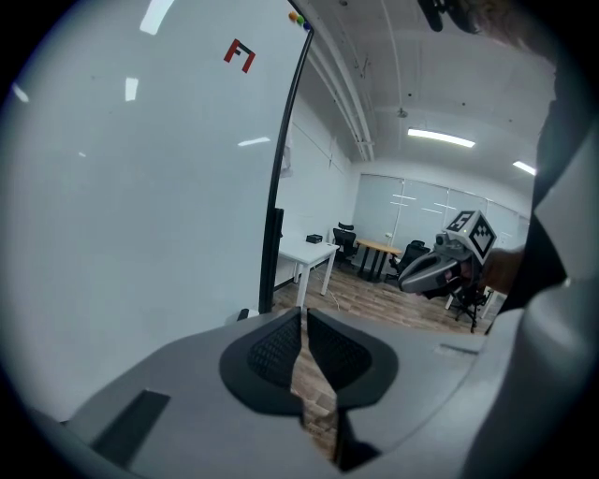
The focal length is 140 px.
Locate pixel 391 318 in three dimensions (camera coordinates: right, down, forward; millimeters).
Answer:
(1268, 1107, 1619)

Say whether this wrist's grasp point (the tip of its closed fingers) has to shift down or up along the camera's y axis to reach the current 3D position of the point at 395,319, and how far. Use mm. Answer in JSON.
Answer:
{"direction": "down", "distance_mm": 1069}

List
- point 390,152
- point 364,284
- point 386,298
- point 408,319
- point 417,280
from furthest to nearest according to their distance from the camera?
1. point 390,152
2. point 364,284
3. point 386,298
4. point 408,319
5. point 417,280

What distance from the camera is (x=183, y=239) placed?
5.97 inches

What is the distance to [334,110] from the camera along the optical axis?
82.32 inches

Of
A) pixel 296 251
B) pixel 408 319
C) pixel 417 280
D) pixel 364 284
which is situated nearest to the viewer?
pixel 417 280

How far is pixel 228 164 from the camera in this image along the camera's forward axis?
17.9cm

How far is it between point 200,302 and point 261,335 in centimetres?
18.7

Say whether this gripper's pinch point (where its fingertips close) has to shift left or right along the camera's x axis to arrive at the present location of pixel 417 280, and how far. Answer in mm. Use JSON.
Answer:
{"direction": "right", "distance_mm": 187}

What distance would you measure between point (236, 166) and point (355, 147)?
4215 millimetres

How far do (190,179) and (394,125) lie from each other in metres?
4.204

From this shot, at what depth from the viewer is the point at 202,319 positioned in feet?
0.626

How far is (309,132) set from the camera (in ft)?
5.457

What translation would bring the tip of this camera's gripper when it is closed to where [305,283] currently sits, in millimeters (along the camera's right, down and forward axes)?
(38, 363, 1169)

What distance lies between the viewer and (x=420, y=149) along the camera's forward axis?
249.5 centimetres

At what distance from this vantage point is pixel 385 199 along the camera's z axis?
313.4 cm

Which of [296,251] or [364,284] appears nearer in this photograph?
[296,251]

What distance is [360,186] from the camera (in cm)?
340.9

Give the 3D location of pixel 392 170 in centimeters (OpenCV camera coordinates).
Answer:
(228.7, -171.0, 295.3)

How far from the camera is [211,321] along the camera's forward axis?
0.206m

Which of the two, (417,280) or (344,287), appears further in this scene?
(344,287)

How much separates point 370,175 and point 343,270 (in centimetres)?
251.1

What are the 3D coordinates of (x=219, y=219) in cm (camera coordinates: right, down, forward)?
(-12.0, -3.0, 19.1)

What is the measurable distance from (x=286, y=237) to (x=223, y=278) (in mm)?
1617

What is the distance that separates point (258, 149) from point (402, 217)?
373.9cm

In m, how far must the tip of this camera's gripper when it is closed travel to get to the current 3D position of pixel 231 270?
0.177
